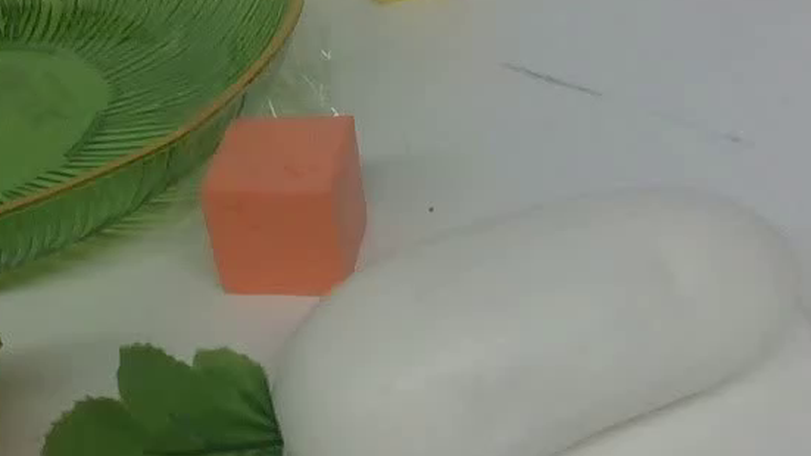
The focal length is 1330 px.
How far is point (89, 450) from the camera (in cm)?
28.7
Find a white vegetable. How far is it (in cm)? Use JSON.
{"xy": [536, 340], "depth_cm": 29.0}
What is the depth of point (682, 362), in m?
0.305
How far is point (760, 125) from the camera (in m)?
0.408
